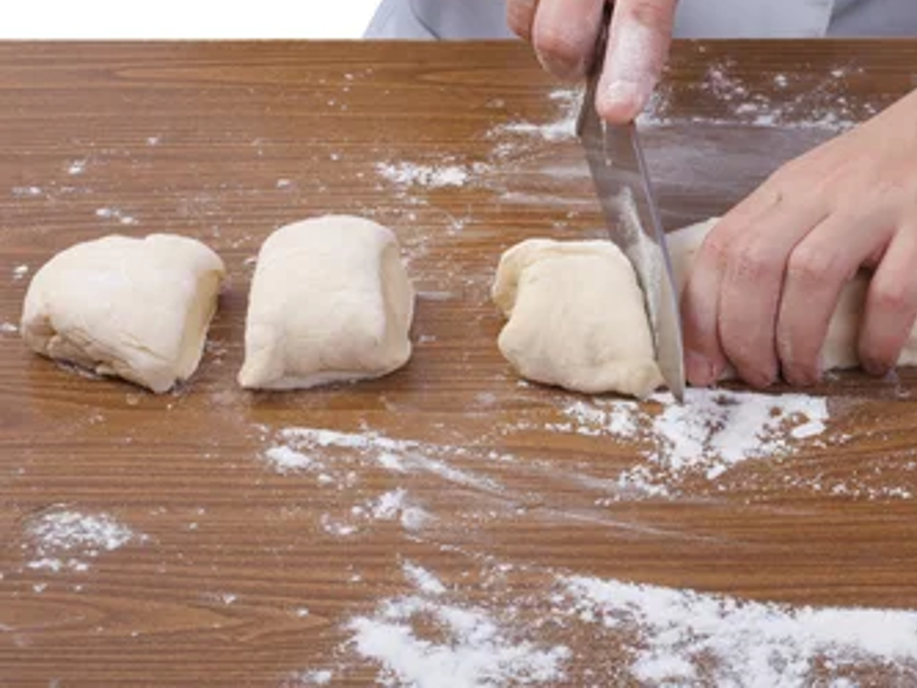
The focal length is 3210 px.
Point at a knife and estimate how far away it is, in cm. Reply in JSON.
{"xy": [634, 216], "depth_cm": 106.3}
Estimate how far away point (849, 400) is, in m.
1.036
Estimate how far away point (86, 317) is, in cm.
102.6
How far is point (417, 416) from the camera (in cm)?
102.5
